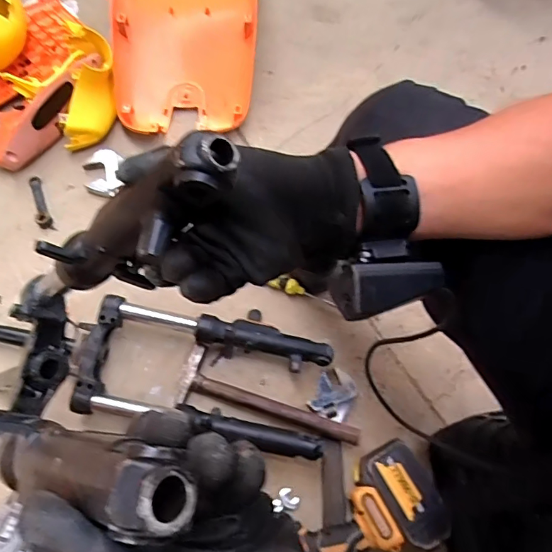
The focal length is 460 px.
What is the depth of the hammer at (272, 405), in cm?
70.6
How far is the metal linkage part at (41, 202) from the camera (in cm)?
89.3
